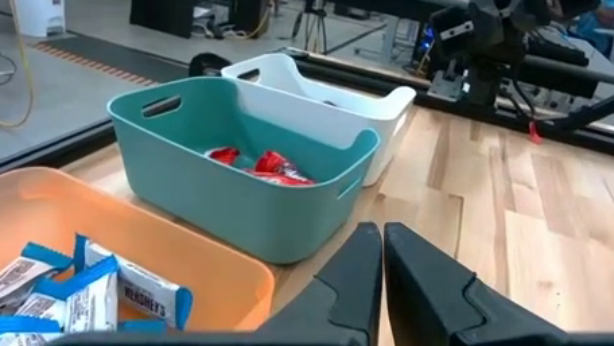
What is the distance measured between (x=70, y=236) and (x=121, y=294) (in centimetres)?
5.4

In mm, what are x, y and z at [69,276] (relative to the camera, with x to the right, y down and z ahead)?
(-147, 64, 283)

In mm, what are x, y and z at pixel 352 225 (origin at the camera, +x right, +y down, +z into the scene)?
(41, 47, 391)

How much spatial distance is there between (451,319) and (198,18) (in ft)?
15.377

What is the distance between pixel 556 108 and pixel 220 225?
91.7 centimetres

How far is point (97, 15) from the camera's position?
4.408 m

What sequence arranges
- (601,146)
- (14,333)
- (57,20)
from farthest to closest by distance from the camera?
(57,20)
(601,146)
(14,333)

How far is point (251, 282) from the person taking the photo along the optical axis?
0.237 meters

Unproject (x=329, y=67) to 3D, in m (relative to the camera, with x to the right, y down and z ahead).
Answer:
(0.042, -0.193, 0.797)

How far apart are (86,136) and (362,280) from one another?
16.91 inches

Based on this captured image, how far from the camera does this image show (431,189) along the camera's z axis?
1.542 ft

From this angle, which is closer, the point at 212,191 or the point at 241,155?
the point at 212,191

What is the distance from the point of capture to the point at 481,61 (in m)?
0.664

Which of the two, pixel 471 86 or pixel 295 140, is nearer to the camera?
pixel 295 140

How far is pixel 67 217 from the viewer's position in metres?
0.288

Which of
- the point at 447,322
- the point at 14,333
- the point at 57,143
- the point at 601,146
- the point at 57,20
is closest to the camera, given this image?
the point at 447,322

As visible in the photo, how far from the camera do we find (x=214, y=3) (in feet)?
15.435

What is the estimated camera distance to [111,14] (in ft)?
14.923

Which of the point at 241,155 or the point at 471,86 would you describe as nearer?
the point at 241,155

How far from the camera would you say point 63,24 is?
378.0 centimetres

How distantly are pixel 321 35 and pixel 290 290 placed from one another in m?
1.066

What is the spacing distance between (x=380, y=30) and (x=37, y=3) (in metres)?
3.393

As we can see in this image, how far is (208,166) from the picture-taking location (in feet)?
0.987
